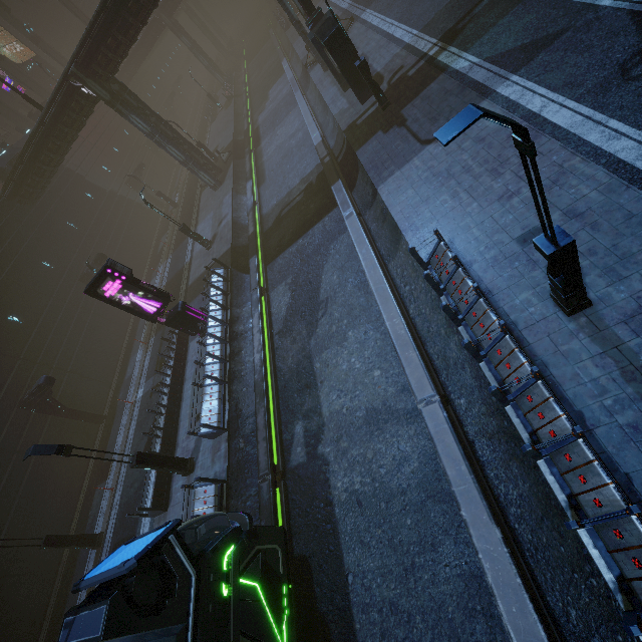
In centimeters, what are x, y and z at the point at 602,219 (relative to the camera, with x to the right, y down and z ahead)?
(679, -246, 775)

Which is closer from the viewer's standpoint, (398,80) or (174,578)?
(174,578)

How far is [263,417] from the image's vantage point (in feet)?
42.7

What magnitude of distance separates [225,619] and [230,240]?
20.2 m

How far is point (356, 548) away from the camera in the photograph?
921cm

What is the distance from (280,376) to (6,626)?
18363mm

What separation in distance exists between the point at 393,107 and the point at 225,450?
1794 centimetres

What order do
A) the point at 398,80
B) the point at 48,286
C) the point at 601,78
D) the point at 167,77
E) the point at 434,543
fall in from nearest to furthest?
the point at 434,543, the point at 601,78, the point at 398,80, the point at 48,286, the point at 167,77

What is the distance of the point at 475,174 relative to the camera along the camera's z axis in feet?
35.6

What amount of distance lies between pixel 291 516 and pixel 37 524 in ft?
57.5

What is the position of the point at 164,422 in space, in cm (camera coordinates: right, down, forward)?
(-776, 504, 1588)

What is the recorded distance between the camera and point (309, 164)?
22.2m

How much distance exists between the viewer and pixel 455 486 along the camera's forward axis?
25.1 ft

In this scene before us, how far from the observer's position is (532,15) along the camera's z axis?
490 inches

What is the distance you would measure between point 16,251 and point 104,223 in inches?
390

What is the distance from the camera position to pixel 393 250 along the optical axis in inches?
512

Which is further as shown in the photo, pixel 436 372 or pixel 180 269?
pixel 180 269

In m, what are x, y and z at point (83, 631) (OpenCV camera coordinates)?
(-4.48, 5.86, 6.06)

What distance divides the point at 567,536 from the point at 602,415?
7.91ft

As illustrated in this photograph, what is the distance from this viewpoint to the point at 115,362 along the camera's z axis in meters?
26.9

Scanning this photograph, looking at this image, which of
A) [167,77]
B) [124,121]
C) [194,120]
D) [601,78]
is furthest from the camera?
[167,77]

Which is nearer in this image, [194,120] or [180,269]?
[180,269]

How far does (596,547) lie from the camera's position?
17.9 feet
